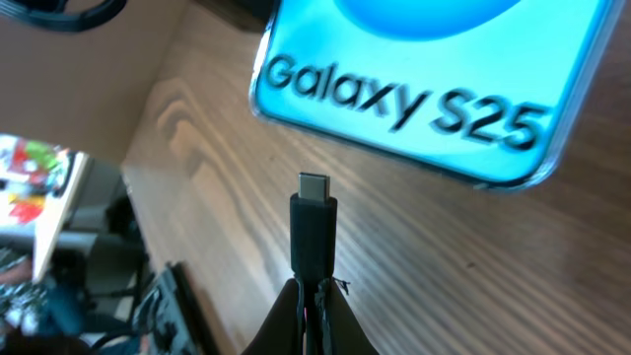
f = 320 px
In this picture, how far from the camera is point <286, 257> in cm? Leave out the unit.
26.8
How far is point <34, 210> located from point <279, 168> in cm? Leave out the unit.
200.0
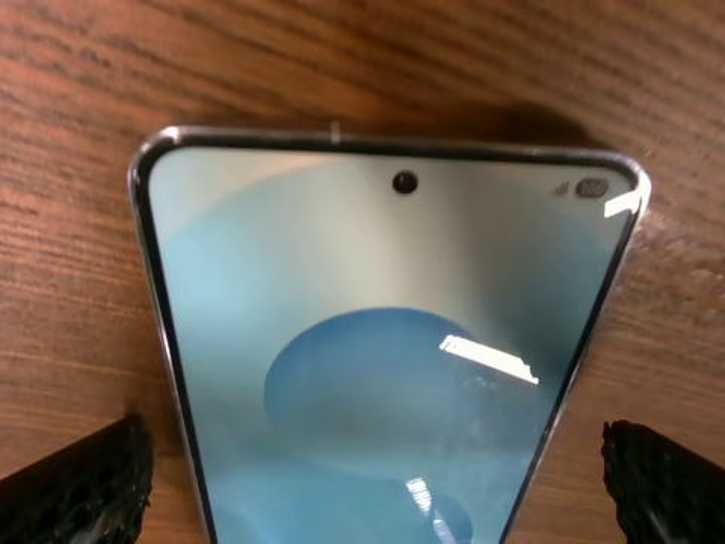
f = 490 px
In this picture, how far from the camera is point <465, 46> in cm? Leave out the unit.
6.3
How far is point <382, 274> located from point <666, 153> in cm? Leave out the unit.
4.8
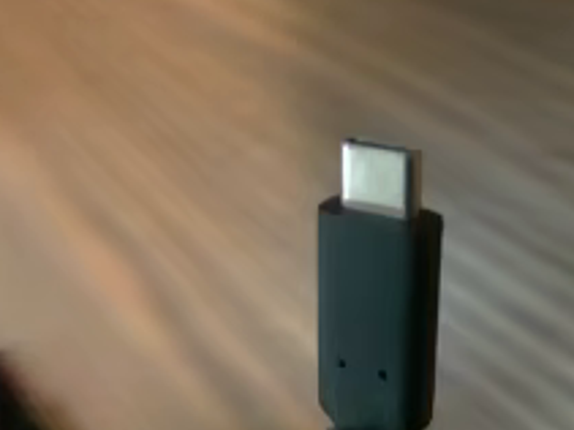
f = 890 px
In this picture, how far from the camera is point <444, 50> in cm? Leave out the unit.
18.9
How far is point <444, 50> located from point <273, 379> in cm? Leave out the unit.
11.2
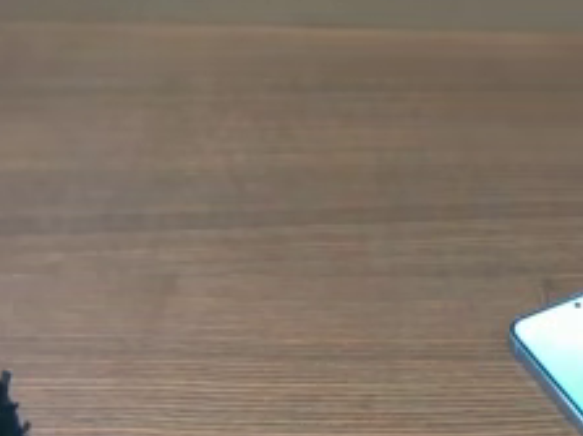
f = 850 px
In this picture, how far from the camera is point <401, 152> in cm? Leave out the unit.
46.9
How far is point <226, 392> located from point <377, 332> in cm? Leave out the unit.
6.5
